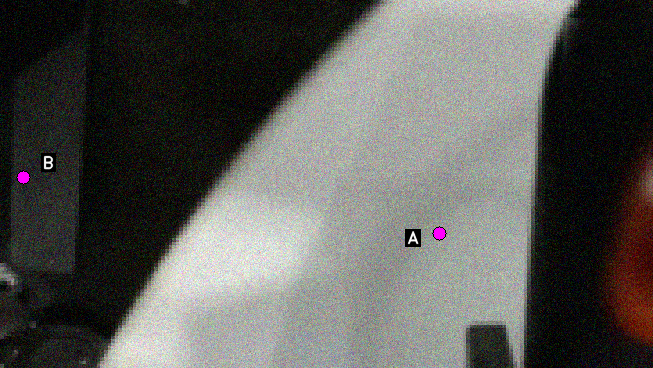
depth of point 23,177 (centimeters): 100
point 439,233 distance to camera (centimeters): 24
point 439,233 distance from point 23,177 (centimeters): 84
